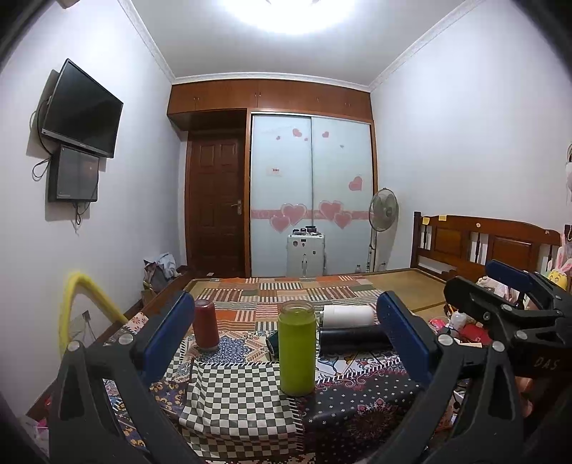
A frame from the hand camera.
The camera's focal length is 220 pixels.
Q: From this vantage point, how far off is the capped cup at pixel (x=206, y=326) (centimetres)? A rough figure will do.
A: Around 43 centimetres
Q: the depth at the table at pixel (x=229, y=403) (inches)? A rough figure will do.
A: Around 11 inches
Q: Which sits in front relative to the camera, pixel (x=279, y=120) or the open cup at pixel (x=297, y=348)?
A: The open cup at pixel (x=297, y=348)
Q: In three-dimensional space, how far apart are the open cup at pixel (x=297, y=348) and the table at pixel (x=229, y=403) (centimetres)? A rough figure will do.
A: Around 17 centimetres
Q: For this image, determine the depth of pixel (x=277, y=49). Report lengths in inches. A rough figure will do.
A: Around 65 inches
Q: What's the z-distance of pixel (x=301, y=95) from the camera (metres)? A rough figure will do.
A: Around 2.24 metres
